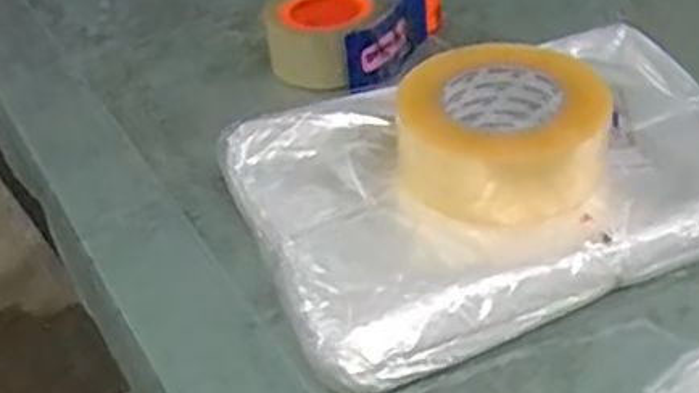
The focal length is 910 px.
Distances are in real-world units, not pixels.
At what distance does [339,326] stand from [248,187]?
0.147m

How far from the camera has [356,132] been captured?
627 mm

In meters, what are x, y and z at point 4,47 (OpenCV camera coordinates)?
(-0.364, -0.157, 0.973)

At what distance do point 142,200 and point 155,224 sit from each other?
0.030 meters

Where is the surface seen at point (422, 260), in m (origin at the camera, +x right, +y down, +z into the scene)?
(0.042, 0.036, 0.519)

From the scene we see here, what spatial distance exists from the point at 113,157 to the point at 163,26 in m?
0.228

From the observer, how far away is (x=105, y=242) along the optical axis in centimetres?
69.6

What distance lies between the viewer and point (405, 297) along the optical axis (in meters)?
0.504

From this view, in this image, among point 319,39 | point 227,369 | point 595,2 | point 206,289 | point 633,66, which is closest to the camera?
point 227,369

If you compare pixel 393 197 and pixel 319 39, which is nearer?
pixel 393 197

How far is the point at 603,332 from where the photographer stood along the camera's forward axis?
51.5 cm

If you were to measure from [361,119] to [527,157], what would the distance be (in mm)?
139

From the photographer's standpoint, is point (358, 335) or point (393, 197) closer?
point (358, 335)

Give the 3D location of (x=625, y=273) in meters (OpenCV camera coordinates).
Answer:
(0.160, 0.044, 0.526)

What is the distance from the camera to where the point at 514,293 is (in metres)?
0.513

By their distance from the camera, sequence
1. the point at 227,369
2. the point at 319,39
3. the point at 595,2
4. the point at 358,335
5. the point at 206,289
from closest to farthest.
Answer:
the point at 358,335 < the point at 227,369 < the point at 206,289 < the point at 319,39 < the point at 595,2

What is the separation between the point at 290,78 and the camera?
29.72 inches

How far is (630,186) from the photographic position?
568mm

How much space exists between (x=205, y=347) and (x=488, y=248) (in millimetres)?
186

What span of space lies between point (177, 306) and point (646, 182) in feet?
1.026

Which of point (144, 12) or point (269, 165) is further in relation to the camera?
point (144, 12)

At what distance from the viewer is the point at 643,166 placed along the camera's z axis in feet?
1.912

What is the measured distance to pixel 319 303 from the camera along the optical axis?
0.509 meters
